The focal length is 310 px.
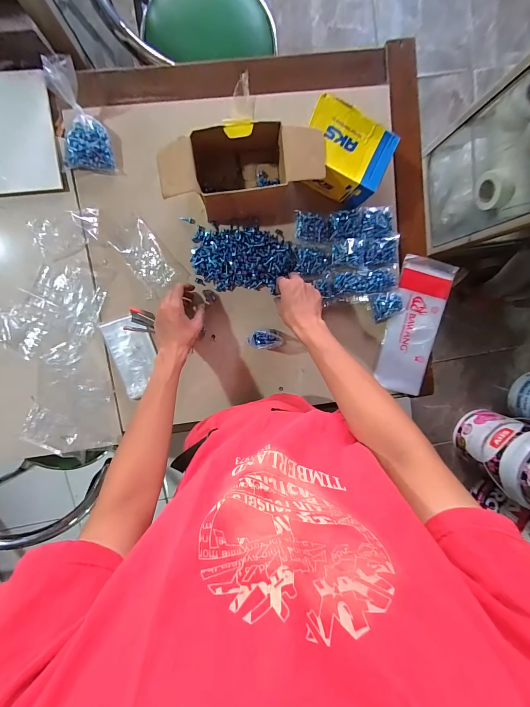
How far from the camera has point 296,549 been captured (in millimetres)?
238

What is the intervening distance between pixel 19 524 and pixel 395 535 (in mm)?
1859

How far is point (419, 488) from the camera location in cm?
31.0

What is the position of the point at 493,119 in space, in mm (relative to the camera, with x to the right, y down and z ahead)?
(661, -677, 904)

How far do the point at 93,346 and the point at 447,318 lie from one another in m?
1.493

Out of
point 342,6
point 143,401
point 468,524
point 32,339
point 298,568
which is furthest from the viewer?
point 342,6

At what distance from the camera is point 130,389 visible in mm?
618

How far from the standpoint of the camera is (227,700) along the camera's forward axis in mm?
150

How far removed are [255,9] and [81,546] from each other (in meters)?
1.228

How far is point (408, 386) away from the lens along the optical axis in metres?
0.664

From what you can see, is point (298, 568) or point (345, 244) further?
point (345, 244)

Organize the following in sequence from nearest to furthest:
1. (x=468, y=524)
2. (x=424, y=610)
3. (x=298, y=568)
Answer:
(x=424, y=610)
(x=298, y=568)
(x=468, y=524)

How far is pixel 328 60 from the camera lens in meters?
0.586

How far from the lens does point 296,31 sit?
4.057 feet

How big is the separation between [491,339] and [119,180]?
1560 mm

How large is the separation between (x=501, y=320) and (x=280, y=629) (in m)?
1.596

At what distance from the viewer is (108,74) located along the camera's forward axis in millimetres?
557

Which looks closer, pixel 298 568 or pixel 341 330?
pixel 298 568

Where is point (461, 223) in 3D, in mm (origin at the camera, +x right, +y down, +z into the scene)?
(693, -459, 1099)

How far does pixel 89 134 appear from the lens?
1.740ft

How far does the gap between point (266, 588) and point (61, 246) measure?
628mm

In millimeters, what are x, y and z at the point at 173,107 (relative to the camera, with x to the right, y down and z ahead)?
(-163, -436, 553)

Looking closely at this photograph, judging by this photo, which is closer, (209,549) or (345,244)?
(209,549)
